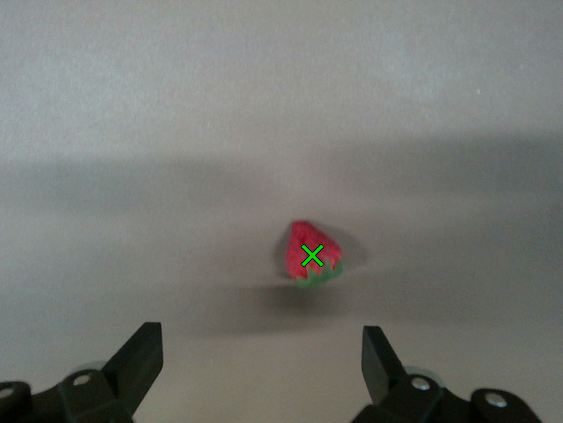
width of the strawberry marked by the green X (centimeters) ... 3.1
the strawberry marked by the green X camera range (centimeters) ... 17.9
